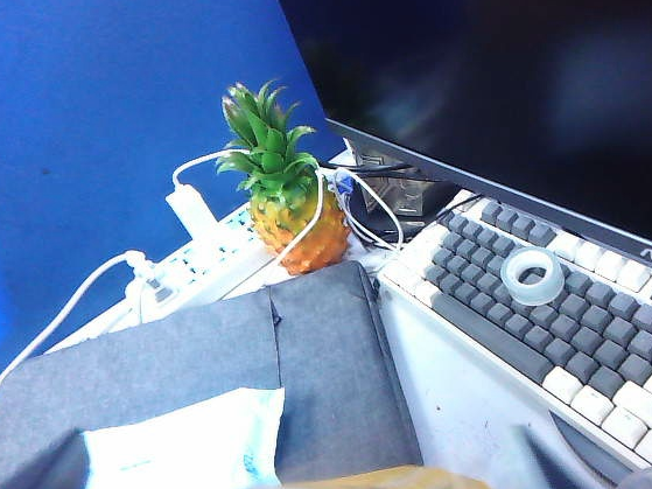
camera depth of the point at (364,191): 581 millimeters.
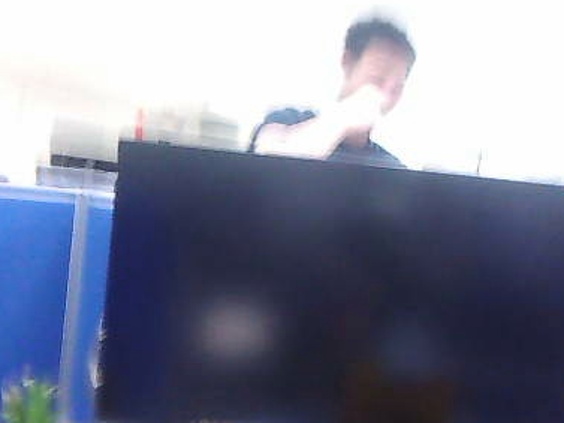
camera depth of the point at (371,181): 682 millimeters.
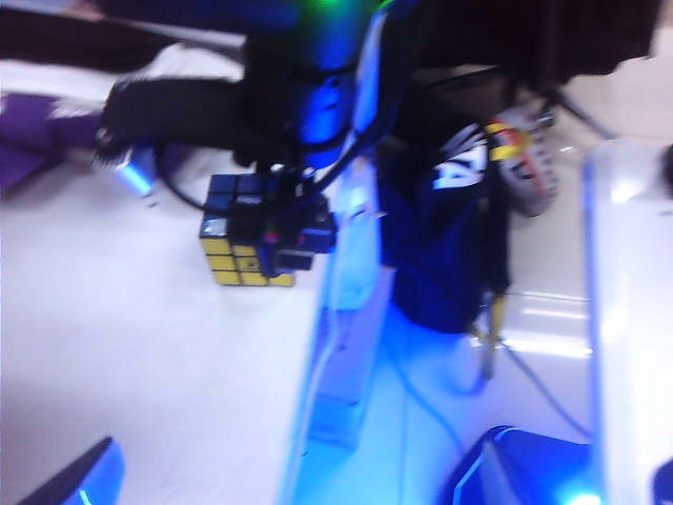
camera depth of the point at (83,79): 395 millimeters.
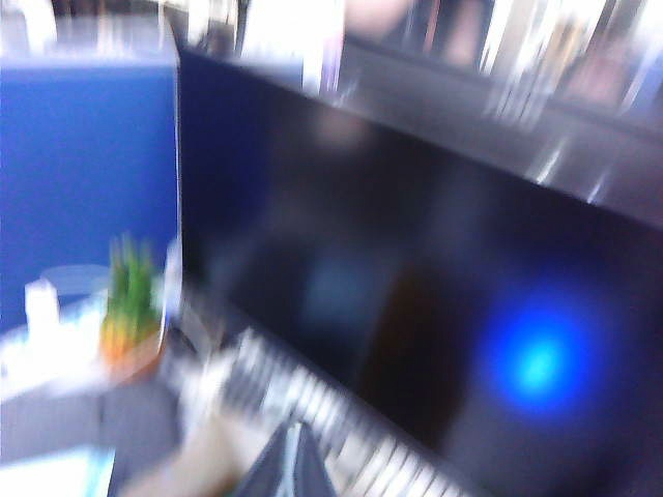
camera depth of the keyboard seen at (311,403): 756 millimeters.
